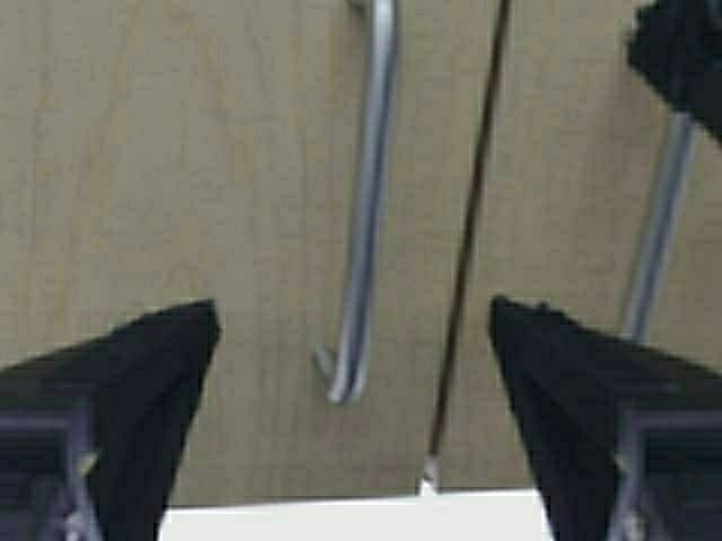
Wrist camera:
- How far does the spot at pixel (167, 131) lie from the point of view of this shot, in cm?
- 17.9 cm
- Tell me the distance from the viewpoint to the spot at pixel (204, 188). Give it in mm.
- 185 mm
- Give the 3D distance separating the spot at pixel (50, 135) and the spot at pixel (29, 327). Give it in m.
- 0.047 m
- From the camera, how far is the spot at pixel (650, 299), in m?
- 0.207 m
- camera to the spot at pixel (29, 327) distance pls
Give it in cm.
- 18.5 cm
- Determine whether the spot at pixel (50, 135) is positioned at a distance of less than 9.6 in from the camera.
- yep
